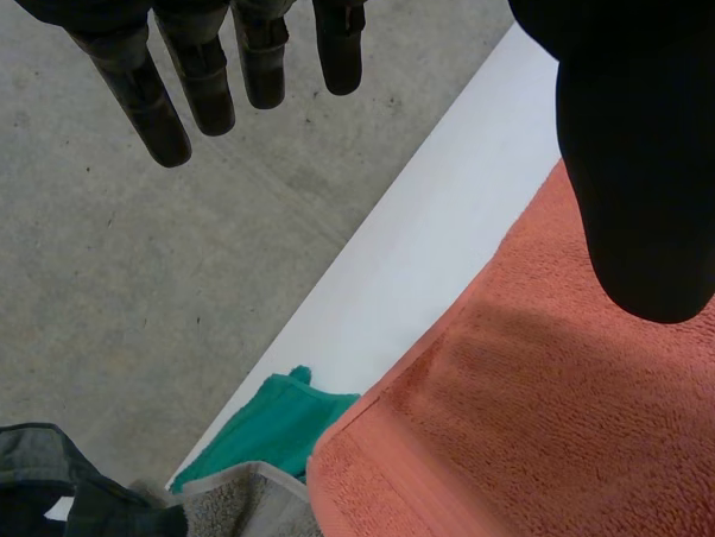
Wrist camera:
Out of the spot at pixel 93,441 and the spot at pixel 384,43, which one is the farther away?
the spot at pixel 384,43
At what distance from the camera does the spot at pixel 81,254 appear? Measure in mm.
approximately 565 millimeters
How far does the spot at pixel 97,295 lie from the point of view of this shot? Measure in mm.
approximately 575 millimeters
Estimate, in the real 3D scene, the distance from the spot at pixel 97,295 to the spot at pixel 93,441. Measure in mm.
approximately 187 millimeters
